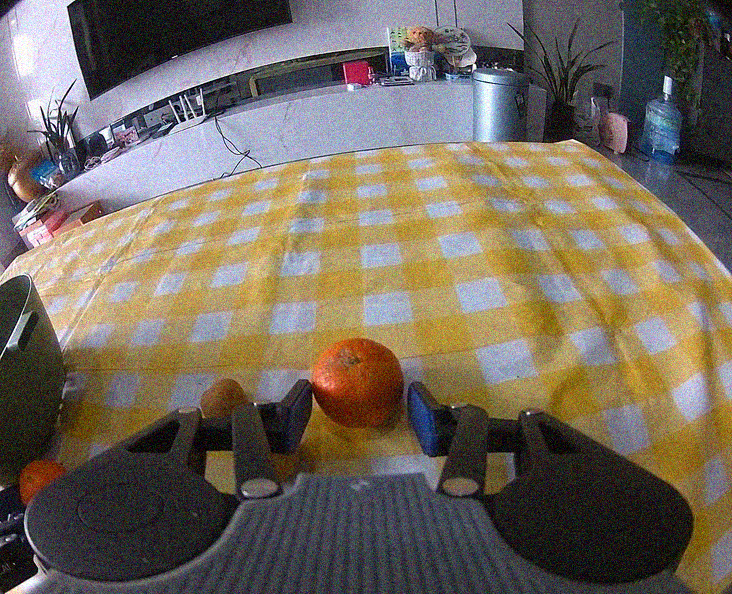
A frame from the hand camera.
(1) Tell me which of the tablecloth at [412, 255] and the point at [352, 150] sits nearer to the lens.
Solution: tablecloth at [412, 255]
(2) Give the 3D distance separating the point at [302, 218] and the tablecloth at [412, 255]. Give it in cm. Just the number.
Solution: 12
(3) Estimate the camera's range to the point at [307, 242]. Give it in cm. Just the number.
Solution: 29
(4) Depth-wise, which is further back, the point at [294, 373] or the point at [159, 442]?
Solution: point at [294, 373]
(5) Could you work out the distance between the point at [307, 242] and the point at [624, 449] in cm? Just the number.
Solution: 27
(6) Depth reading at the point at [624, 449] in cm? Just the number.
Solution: 13
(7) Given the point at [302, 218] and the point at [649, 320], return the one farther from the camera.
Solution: point at [302, 218]
